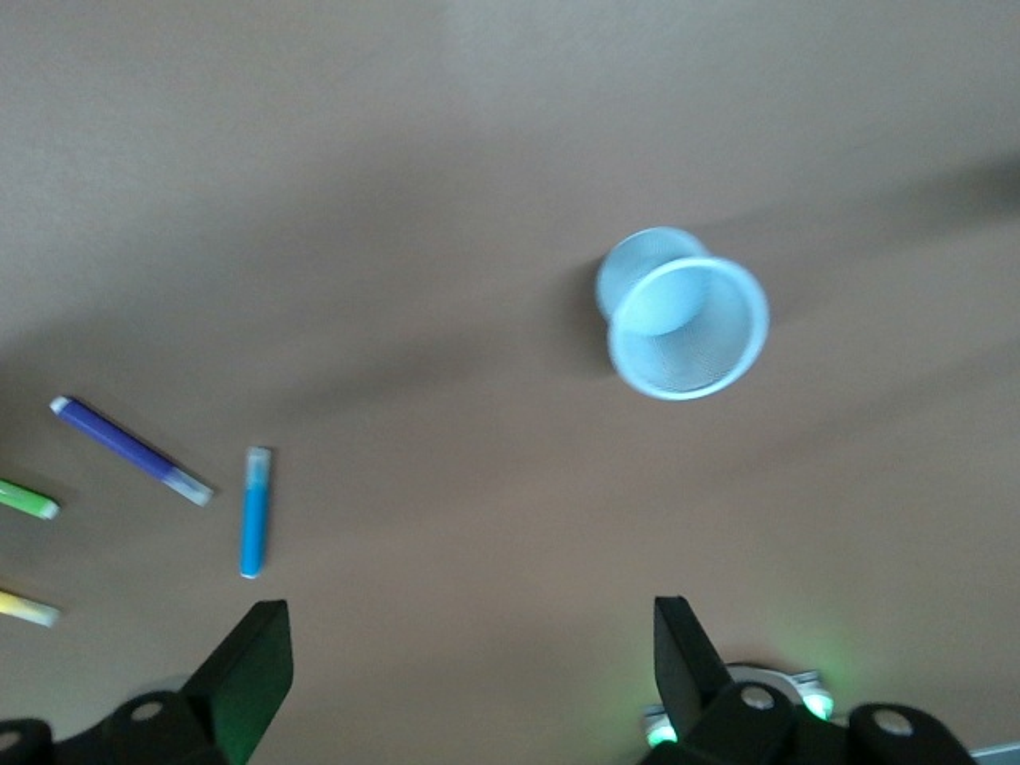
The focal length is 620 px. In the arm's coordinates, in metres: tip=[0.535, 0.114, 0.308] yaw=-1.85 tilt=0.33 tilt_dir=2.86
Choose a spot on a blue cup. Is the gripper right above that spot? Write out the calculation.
Blue cup: pixel (686, 311)
Where the gripper would land: (492, 279)
Error right in the picture ≈ 0.140 m
Error up in the picture ≈ -0.023 m
Picture right, in the arm's axes = (cos(yaw), sin(yaw)) = (cos(-1.85), sin(-1.85)) = (-0.276, -0.961)
Picture up, in the arm's axes = (-sin(yaw), cos(yaw)) = (0.961, -0.276)
Move = error right * picture right + error up * picture up = 0.140 * (-0.276, -0.961) + (-0.023) * (0.961, -0.276) = (-0.061, -0.128) m
Goal = tip + move = (0.535, 0.114) + (-0.061, -0.128) = (0.474, -0.014) m
Length of the move = sqrt((-0.061)^2 + (-0.128)^2) = 0.142 m
Lined up (within 0.02 m)? 0.142 >= 0.02, so no
